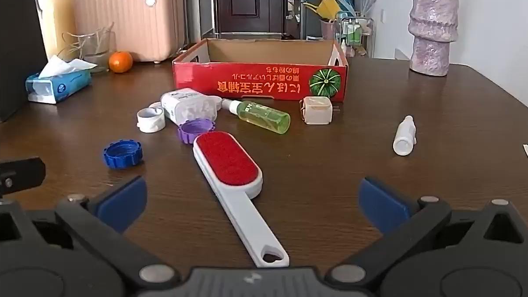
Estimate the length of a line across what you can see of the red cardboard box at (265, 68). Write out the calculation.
Physical size ≈ 32.5 cm
Edge pixels: (173, 66), (347, 71)
Size in the image = √((347 - 173)² + (71 - 66)²) = 174 px
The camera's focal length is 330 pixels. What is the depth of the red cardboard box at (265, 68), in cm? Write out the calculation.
Distance = focal length × physical size / size in the image = 330 × 32.5 / 174 = 61.6 cm
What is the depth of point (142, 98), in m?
0.628
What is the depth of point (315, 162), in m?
0.415
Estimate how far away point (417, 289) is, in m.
0.047
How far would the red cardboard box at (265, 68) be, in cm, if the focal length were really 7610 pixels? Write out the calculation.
Distance = focal length × physical size / size in the image = 7610 × 32.5 / 174 = 1421.4 cm
